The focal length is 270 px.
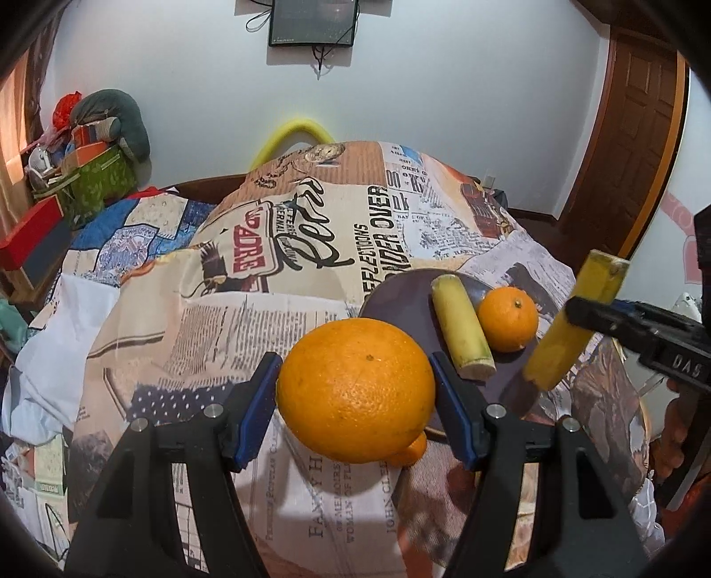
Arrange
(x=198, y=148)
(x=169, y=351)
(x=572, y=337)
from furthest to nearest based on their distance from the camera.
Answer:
(x=198, y=148) → (x=169, y=351) → (x=572, y=337)

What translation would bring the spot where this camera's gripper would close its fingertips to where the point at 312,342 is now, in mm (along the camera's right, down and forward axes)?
(-16, -14, -30)

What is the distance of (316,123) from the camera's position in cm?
122.1

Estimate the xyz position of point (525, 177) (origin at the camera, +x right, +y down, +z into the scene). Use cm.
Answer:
(127.0, -82.4, 164.7)

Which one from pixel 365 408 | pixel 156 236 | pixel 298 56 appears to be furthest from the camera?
pixel 298 56

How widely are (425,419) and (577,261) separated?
230.6cm

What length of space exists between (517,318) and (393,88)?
1.414 metres

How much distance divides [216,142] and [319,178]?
3.534ft

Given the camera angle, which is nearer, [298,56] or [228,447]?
[228,447]

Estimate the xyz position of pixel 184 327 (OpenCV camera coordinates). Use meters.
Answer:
(-0.179, 0.042, 0.242)

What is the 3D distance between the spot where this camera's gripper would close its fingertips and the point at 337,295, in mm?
152

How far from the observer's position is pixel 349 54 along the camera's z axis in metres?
0.979

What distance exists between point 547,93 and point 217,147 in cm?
211.7

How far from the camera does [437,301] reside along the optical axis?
10.33 inches

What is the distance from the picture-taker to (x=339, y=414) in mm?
82

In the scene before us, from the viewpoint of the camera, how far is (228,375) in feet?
0.634

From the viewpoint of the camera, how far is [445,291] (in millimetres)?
262

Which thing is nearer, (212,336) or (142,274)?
(212,336)

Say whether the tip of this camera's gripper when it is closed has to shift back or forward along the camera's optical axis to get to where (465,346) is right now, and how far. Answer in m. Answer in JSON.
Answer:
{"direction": "forward", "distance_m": 0.086}

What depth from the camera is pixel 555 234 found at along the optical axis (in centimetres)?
183.7

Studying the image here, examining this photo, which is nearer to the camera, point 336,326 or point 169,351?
point 336,326

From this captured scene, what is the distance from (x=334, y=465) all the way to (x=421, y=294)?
0.194 m

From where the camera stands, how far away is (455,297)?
0.834ft

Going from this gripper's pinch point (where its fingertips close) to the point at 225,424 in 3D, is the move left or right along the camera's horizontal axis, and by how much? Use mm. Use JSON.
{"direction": "left", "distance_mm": 39}

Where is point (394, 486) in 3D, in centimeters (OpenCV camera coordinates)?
(2.6, 13.7, 15.0)

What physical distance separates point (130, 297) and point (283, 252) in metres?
0.209

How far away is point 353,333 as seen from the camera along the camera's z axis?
0.100 m
